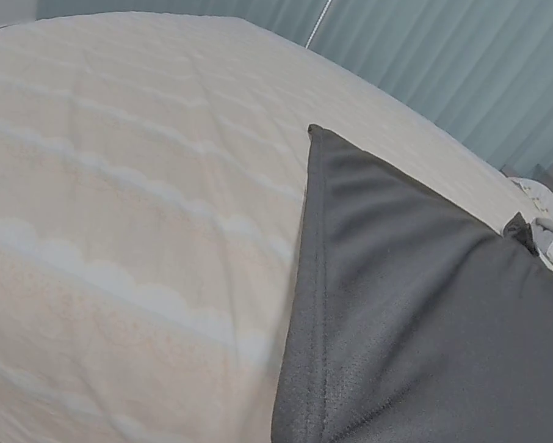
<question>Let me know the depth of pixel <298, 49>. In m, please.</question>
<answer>1.135 m</answer>
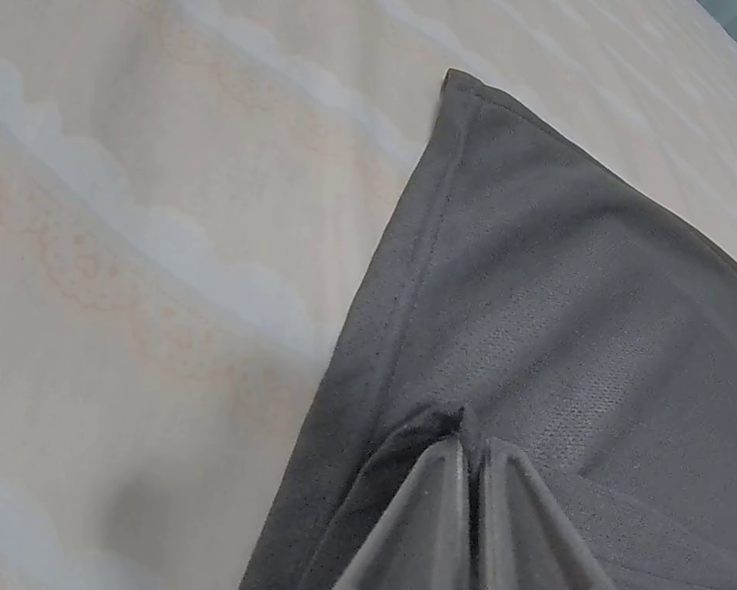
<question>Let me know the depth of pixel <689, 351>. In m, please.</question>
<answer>0.144 m</answer>
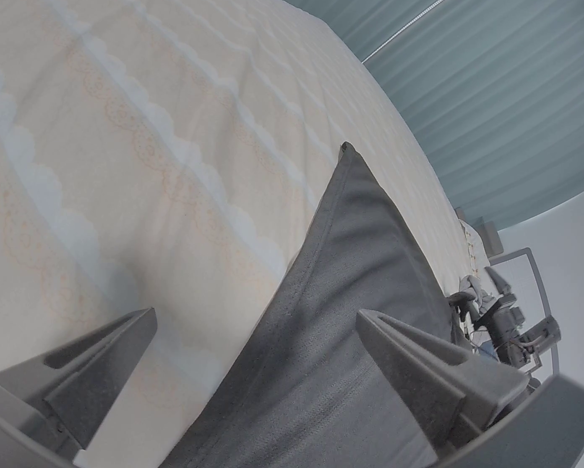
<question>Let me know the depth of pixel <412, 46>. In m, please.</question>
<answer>1.003 m</answer>
